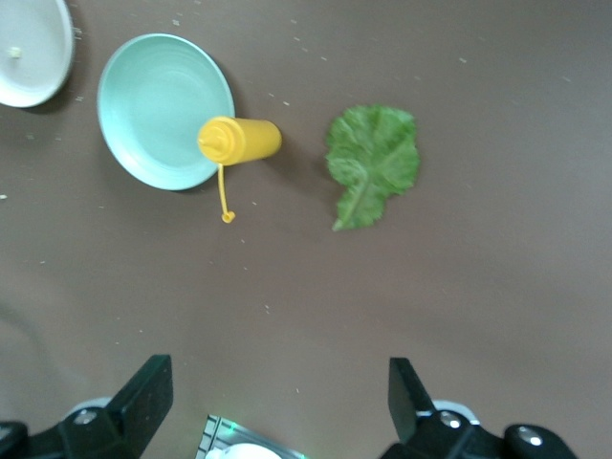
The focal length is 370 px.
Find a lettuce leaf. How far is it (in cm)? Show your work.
Position in the image: (373, 158)
Endpoints: (367, 105), (378, 218)
Size in pixels = sqrt((378 - 367)^2 + (218 - 105)^2) = 114 px
Real size: about 14.2 cm
Distance from the camera = focal length * real size / size in pixels = 370 * 14.2 / 114 = 46.1 cm
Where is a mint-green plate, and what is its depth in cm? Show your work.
Position in the image: (163, 88)
Endpoints: (140, 180), (185, 39)
Size in pixels = sqrt((185 - 140)^2 + (180 - 39)^2) = 148 px
Real size: about 19.8 cm
Distance from the camera = focal length * real size / size in pixels = 370 * 19.8 / 148 = 49.5 cm
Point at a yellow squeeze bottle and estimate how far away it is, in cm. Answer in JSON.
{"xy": [228, 141], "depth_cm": 34.9}
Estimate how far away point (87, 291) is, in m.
0.631
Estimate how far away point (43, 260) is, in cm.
63.4
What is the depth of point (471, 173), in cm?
45.2
